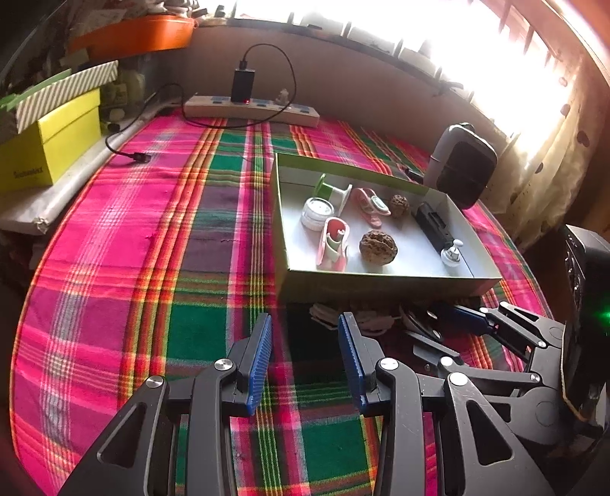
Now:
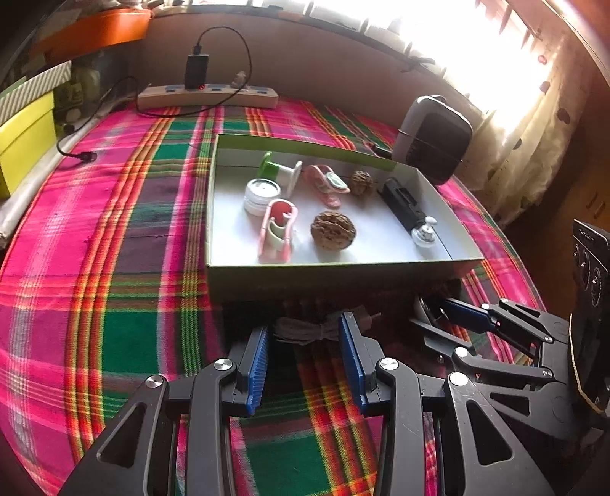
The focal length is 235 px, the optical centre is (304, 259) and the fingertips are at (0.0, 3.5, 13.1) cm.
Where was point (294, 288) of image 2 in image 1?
[350, 293]
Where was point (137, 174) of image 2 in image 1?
[196, 181]
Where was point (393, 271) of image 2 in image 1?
[425, 284]
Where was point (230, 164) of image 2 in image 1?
[289, 181]
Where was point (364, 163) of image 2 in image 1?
[401, 187]
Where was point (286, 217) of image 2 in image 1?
[340, 233]
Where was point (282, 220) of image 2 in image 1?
[337, 235]
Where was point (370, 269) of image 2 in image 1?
[407, 281]
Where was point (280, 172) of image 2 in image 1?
[333, 193]
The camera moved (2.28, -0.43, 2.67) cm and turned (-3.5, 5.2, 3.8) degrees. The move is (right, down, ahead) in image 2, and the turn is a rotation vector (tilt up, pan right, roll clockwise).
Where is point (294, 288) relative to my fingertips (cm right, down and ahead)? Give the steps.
Same point in image 1: (350, 293)
Lens distortion: small
With the camera's turn undone = (350, 293) rotated by (3.5, -5.2, -3.8) degrees = (330, 276)
Shift in x = 330 − 294 = 36 px
Pixels from centre = 330 − 304 = 26 px
Depth = (focal length × move right − pixels from centre × move ahead) / shift = (235 × 2.28 − 26 × 2.67) / 36 = (535.8 − 69.42) / 36 = 466.38 / 36 = 13.0 cm
Right of the camera = (x − centre x) × depth / focal length = (294 − 304) × 13.0 / 235 = -0.6 cm
Down from the camera = (y − centre y) × depth / focal length = (288 − 259) × 13.0 / 235 = 1.6 cm
Offset = (right, down, depth) − fingertips = (-0.6, 1.6, 13.0) − (0.0, 3.5, 13.1) = (-0.6, -1.9, -0.1) cm
Would closing now pinch that exact spot? no
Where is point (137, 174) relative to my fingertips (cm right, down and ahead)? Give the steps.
Same point in image 1: (196, 181)
Lens distortion: too large to triangulate
Depth ≈ 17.0 cm
Right of the camera ≈ -15.7 cm
Down from the camera ≈ -8.0 cm
Offset = (right, down, depth) − fingertips = (-15.7, -8.0, 17.0) − (0.0, 3.5, 13.1) = (-15.7, -11.5, 3.9) cm
Would closing now pinch that exact spot? no
